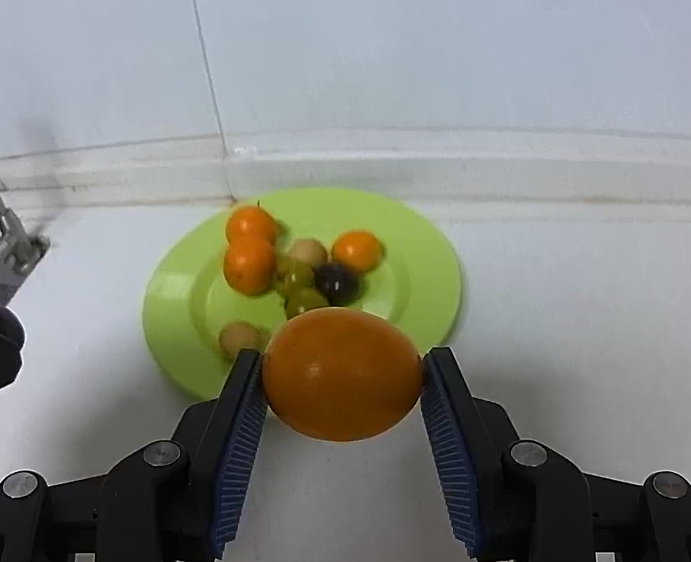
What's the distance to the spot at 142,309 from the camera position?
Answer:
35.1 cm.
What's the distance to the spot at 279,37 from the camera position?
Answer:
35.1 cm.
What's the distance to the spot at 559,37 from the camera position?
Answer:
32.1 cm.
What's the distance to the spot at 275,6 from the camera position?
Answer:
33.3 cm.
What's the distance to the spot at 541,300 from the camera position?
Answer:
32.3 cm.
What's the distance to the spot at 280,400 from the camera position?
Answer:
11.1 cm.
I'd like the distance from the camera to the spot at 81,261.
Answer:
40.2 cm.
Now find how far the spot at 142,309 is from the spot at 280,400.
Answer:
27.7 cm.
